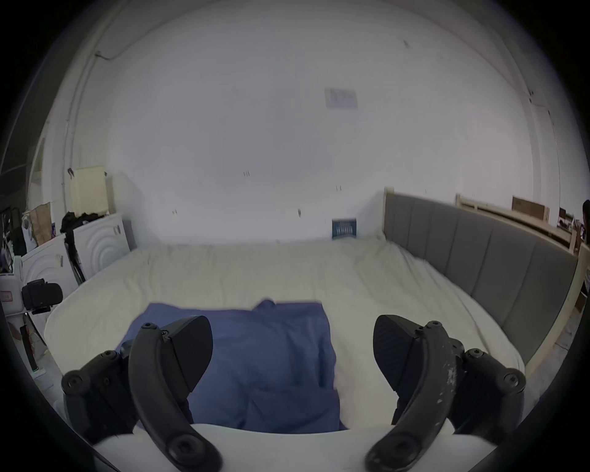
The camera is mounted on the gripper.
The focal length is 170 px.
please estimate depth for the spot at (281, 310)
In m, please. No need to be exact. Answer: 0.48 m.
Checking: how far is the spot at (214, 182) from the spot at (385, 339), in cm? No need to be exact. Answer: 128 cm.
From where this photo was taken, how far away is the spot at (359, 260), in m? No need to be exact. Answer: 0.79 m.
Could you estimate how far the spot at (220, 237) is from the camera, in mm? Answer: 1218 mm.
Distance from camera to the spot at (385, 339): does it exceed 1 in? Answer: Yes.
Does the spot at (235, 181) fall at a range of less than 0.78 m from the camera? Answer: No.
